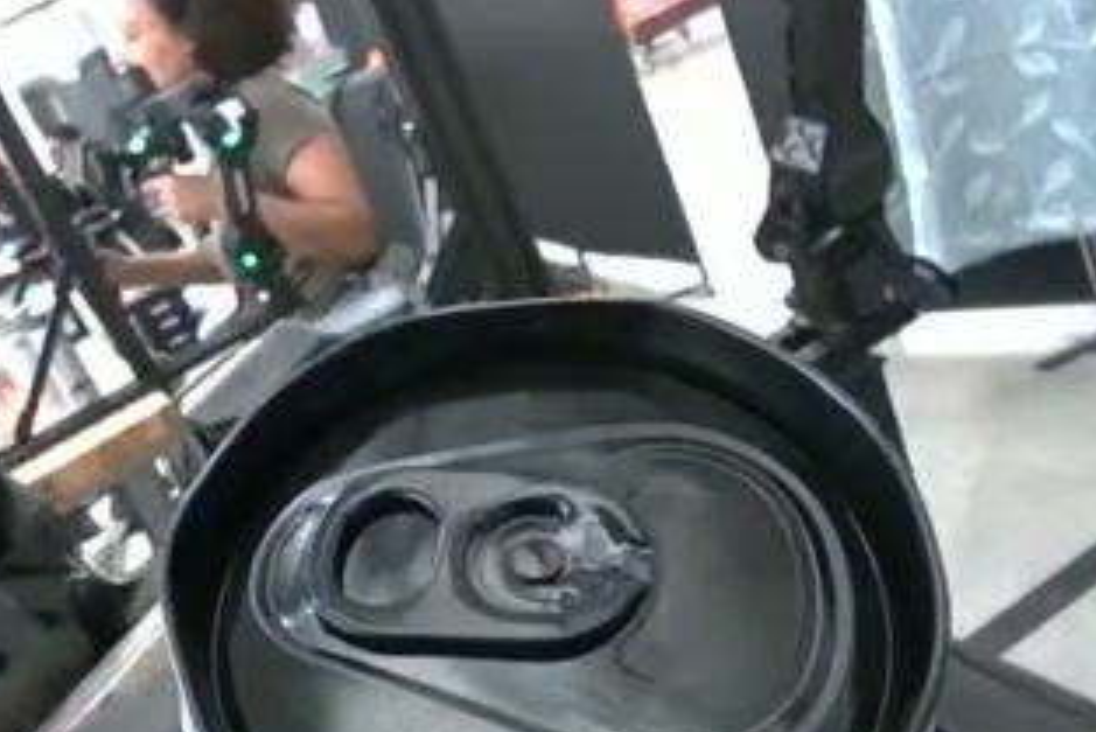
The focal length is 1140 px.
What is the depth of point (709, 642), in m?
0.078
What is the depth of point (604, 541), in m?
0.082
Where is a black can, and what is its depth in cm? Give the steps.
Position in the image: (558, 628)
Opposite edges: (187, 707), (933, 707)
Size in the image = 933 - 187 = 746 px
Real size ≈ 5.0 cm
Depth = focal length × real size / size in the image = 1140 × 5.0 / 746 = 7.6 cm
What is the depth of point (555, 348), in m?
0.092
